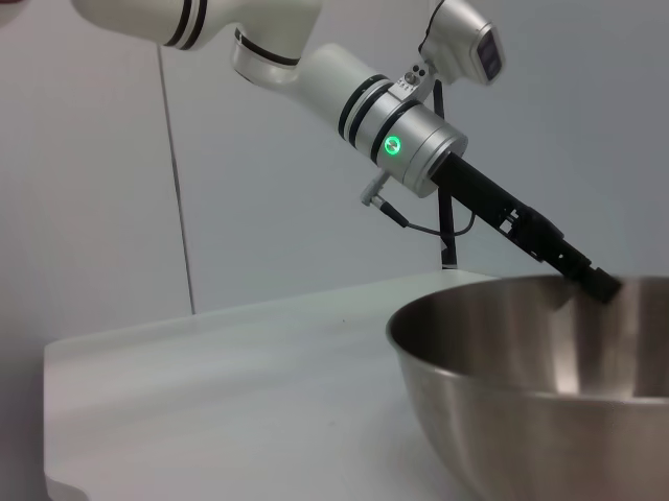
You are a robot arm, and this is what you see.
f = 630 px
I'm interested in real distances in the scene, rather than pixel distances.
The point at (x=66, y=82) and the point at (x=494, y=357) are 59.8 cm apart.
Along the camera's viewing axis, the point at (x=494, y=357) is 49.1 cm out.
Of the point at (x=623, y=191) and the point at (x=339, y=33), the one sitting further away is the point at (x=339, y=33).
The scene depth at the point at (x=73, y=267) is 79.2 cm.
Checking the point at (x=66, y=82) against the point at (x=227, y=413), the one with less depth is the point at (x=227, y=413).
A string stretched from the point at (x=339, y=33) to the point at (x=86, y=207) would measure 41.1 cm.
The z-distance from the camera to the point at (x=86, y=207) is 79.0 cm.
